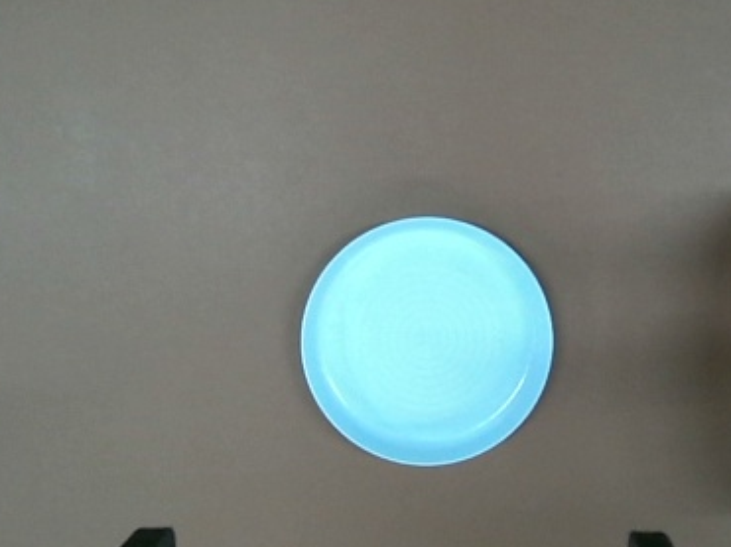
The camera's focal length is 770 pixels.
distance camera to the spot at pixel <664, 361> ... 56.7cm
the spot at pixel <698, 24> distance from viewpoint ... 54.5cm
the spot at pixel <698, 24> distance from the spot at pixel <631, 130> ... 9.2cm
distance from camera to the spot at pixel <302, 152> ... 57.5cm
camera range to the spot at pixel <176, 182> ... 58.4cm
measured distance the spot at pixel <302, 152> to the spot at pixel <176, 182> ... 9.6cm
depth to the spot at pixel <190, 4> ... 57.2cm
